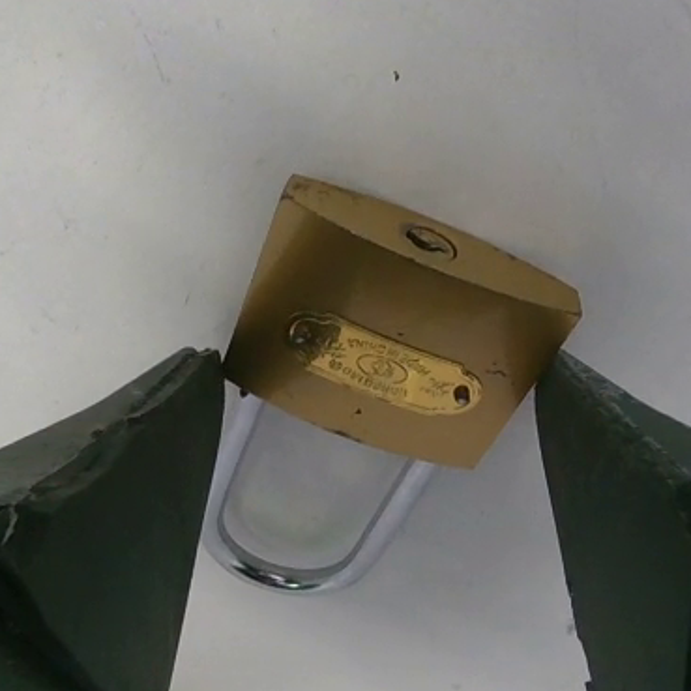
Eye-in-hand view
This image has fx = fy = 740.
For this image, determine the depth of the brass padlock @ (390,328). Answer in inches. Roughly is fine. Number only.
5

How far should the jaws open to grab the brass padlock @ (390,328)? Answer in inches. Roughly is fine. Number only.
2

